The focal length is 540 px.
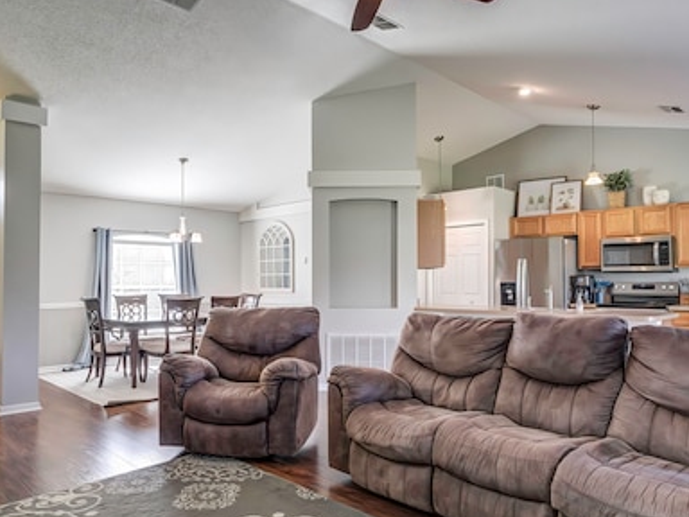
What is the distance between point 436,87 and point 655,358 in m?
3.86

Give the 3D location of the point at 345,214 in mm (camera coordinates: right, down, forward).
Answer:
(14, -457, 5621)

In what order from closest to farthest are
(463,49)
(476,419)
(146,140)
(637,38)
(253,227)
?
(476,419) < (637,38) < (463,49) < (146,140) < (253,227)

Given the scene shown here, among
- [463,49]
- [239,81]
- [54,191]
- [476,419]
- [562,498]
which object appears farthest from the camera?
[54,191]

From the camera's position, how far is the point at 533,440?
2.45 m

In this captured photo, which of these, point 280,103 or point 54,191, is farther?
point 54,191

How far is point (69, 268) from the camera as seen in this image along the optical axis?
315 inches

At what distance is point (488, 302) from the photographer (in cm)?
741

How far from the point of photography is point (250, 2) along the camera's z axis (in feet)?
12.8

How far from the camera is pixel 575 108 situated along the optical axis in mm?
6007

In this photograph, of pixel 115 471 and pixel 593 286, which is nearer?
pixel 115 471

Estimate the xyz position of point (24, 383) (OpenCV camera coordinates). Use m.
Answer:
(-2.91, 1.13, 4.92)

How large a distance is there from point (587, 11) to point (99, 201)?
7.37 m

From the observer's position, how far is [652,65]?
3850 mm

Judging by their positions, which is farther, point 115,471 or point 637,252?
point 637,252

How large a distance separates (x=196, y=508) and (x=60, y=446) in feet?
5.55

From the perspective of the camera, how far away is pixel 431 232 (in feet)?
20.6

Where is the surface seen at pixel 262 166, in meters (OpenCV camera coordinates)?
(-1.13, -1.28, 7.51)

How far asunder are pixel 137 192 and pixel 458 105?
495 cm

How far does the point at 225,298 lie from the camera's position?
754 centimetres

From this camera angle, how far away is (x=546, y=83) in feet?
16.2

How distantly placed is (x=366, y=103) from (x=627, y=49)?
2.59 metres

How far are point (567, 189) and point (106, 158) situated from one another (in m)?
6.07
